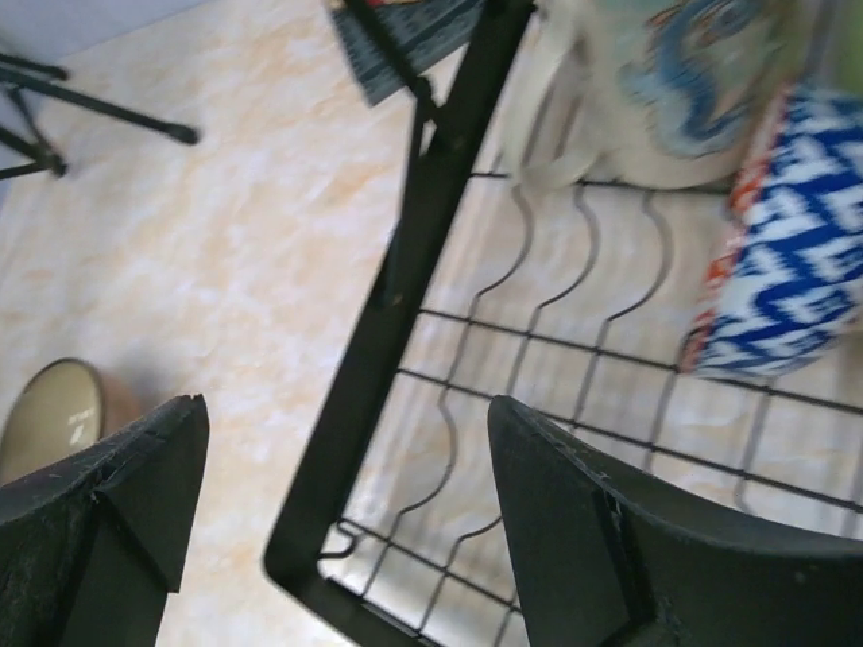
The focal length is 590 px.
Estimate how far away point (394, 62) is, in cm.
26.7
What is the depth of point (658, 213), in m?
0.308
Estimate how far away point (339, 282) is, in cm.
41.3
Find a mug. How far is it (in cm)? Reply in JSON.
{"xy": [685, 70], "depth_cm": 21.9}
